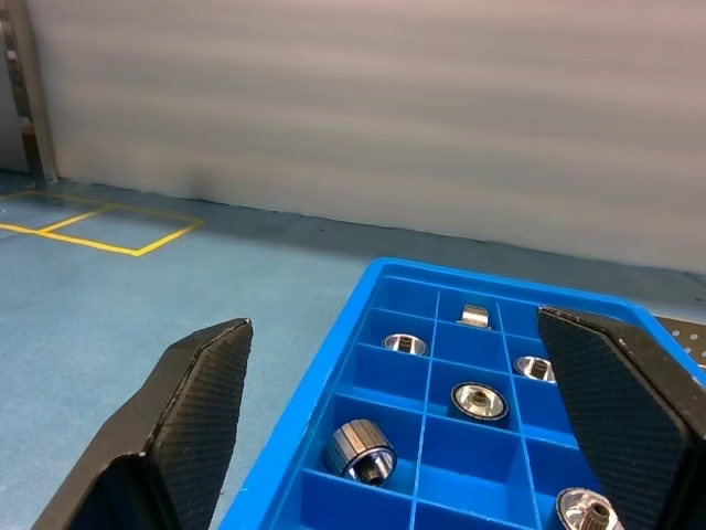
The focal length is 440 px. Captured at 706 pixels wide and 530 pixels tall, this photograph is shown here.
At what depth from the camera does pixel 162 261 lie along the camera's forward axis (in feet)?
1.557

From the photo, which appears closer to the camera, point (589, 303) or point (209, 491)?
point (209, 491)

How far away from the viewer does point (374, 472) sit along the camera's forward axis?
0.672 ft

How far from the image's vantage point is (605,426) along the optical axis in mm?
74

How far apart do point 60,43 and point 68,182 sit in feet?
0.736

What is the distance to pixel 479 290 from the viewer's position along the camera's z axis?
355 millimetres

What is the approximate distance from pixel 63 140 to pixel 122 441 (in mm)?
872

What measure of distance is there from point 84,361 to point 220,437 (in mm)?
272

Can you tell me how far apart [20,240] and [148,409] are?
1.812 feet

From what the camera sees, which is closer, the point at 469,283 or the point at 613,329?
the point at 613,329

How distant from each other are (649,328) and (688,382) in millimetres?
283

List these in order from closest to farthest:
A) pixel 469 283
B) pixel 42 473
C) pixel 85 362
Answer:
pixel 42 473
pixel 85 362
pixel 469 283

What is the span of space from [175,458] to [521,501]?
0.187 m

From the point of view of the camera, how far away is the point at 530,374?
29.4cm

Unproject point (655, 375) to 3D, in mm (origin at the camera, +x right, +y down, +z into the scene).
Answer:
(47, 17, 67)

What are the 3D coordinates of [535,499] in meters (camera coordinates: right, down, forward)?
(0.078, 0.099, 0.185)

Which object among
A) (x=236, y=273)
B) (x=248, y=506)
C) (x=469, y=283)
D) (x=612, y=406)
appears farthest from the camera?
(x=236, y=273)

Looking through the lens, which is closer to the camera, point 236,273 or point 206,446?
point 206,446

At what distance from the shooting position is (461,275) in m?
0.354

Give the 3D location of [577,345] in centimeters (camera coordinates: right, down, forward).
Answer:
(4.4, 1.5, 8.5)

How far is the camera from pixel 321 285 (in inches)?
18.17

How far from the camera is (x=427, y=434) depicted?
0.227 metres

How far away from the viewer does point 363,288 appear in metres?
0.318
